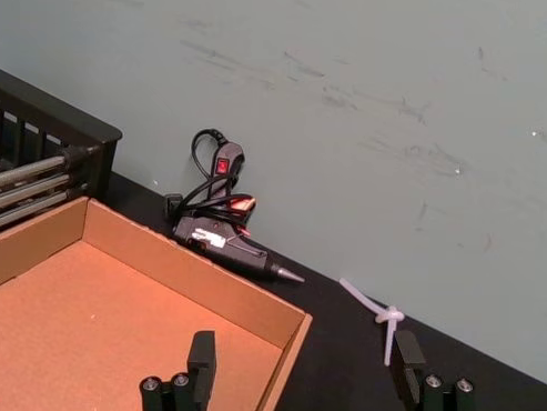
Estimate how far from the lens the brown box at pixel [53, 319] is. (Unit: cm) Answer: It's about 28.6 cm away.
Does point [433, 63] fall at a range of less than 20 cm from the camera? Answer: nope
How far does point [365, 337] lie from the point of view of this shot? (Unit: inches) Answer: Looks like 14.8 in.
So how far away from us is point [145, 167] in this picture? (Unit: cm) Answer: It's 46.7 cm away.
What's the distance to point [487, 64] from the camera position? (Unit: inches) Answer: Approximately 12.9 in.
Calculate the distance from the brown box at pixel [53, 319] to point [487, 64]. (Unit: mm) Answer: Looks like 358 mm.
